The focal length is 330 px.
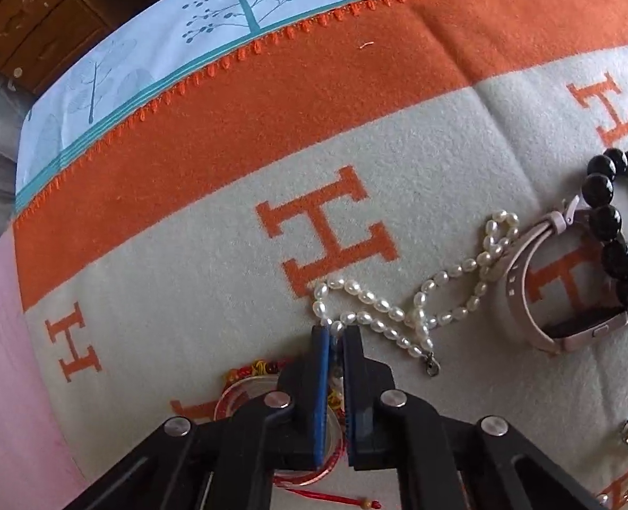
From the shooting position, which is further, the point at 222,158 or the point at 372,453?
the point at 222,158

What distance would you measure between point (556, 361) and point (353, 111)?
0.504ft

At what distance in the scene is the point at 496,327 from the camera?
12.3 centimetres

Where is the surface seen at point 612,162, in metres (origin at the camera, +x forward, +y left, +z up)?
(0.101, -0.141, 0.043)

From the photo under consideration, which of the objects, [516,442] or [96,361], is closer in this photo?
[516,442]

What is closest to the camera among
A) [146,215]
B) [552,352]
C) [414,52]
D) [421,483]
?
[421,483]

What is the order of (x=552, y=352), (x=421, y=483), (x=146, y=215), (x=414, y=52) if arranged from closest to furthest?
(x=421, y=483) → (x=552, y=352) → (x=414, y=52) → (x=146, y=215)

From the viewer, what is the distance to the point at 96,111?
180mm

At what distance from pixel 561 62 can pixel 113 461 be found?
0.377m

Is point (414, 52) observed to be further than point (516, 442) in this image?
Yes

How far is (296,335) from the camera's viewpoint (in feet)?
0.457

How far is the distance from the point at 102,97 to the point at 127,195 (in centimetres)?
9.4

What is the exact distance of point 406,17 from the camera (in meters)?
0.142

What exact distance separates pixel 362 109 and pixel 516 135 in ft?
0.251

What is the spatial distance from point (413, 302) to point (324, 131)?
0.087 m

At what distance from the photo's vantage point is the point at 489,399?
12.0cm

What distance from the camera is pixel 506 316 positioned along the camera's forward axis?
122 millimetres

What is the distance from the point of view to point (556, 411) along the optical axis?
11.2cm

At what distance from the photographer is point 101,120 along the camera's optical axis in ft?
0.581

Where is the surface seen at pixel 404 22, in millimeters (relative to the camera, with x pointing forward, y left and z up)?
(142, -48, 129)

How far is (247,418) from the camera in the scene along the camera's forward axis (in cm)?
7.2

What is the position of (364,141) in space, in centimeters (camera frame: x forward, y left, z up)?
(14.0, -2.2, 5.2)

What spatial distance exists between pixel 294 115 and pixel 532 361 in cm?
16.2
